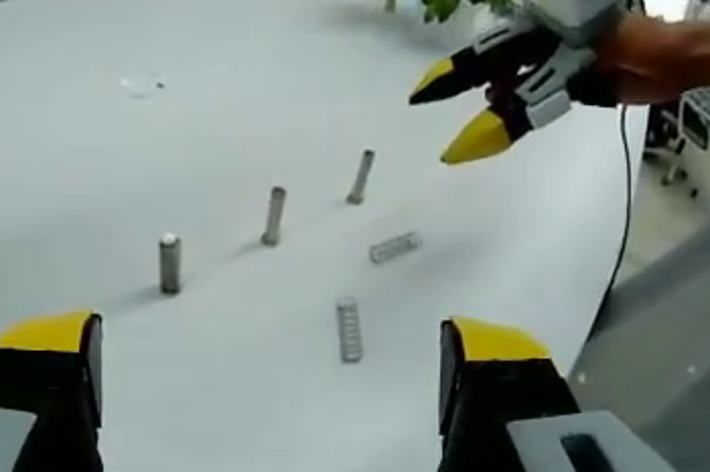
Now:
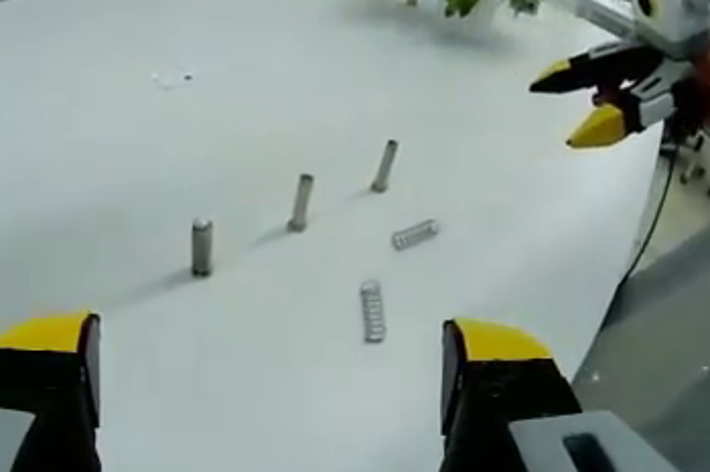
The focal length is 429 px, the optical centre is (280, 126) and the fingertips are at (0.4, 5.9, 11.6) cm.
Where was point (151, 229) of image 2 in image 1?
[120, 242]
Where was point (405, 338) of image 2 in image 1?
[385, 352]
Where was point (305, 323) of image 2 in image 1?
[279, 341]
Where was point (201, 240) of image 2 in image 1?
[170, 256]
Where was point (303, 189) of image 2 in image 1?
[275, 202]
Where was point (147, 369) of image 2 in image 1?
[119, 388]
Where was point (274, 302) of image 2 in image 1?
[247, 320]
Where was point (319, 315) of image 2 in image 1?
[294, 332]
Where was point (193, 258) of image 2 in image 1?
[162, 275]
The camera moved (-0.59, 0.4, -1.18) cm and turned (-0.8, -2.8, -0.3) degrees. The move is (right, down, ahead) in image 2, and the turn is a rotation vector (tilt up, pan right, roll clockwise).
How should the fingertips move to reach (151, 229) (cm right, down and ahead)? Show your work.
Same point in image 1: (120, 242)
Lens distortion: too large to triangulate
Estimated depth ≈ 35.5 cm
Right of the camera ≈ -11.3 cm
Down from the camera ≈ 9.0 cm
From the fingertips = (right, down, depth) - fingertips = (-11.3, 9.0, 35.5) - (0.4, 5.9, 11.6) = (-11.7, 3.1, 23.9) cm
Is that point where the fingertips would close? no
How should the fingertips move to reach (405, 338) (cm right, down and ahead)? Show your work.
Same point in image 1: (385, 352)
Lens distortion: too large to triangulate
Estimated depth ≈ 28.6 cm
Right of the camera ≈ 9.4 cm
Down from the camera ≈ 16.0 cm
From the fingertips = (right, down, depth) - fingertips = (9.4, 16.0, 28.6) - (0.4, 5.9, 11.6) = (9.0, 10.1, 17.0) cm
Is that point where the fingertips would close? no
